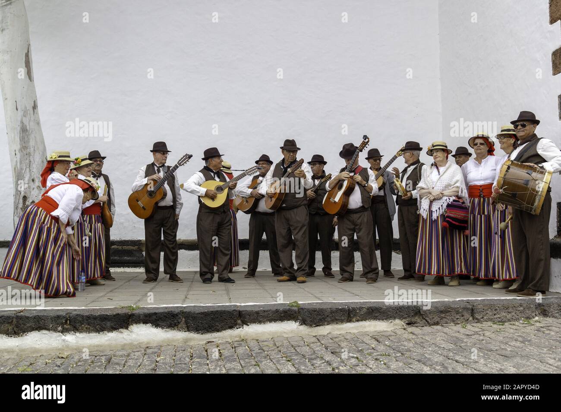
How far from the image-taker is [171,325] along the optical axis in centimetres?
473

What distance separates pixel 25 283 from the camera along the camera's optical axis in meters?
5.71

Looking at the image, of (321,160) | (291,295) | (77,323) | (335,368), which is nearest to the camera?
(335,368)

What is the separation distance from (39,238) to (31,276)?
0.42 m

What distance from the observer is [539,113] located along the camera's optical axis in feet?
22.6

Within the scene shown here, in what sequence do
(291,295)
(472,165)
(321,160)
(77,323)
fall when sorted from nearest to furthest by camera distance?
(77,323) < (291,295) < (472,165) < (321,160)

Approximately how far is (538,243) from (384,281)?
8.07 feet

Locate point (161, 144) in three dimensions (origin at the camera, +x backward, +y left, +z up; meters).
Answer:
(-7.84, 1.79, 0.93)

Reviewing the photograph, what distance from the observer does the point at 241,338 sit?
189 inches

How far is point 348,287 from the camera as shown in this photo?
6750mm

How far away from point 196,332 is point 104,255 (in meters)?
3.35

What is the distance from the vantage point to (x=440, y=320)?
5.07 metres

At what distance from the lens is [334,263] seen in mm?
10094

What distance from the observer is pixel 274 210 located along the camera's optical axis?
25.3ft

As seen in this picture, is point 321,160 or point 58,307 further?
point 321,160

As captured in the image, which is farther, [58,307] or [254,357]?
[58,307]

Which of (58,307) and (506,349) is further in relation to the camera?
(58,307)

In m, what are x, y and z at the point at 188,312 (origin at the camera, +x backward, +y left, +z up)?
(-4.78, 0.84, -0.98)

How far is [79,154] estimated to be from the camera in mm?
9734

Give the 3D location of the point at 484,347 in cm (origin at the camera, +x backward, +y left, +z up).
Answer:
(-420, -164, -114)

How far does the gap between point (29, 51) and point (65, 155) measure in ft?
8.97

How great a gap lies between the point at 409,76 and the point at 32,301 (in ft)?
26.7

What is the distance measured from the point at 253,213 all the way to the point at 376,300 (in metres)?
3.95
